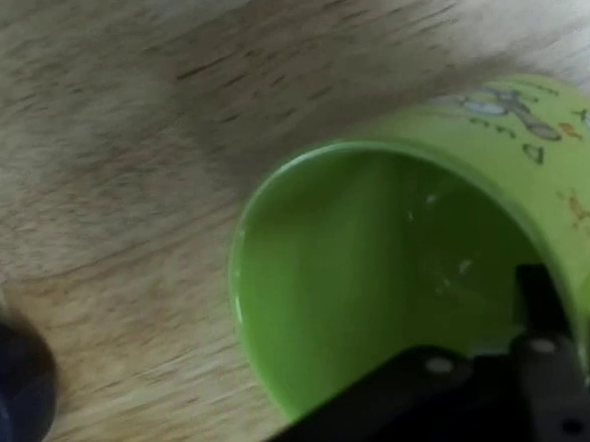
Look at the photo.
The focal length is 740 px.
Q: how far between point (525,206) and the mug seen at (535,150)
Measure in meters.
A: Estimated: 0.03 m.
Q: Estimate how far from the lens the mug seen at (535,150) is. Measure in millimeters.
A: About 160 mm from the camera.
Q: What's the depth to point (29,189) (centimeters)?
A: Depth: 28 cm.
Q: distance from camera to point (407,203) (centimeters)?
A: I'd estimate 23 cm.
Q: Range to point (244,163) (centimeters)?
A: Approximately 26 cm.
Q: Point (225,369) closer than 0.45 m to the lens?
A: yes
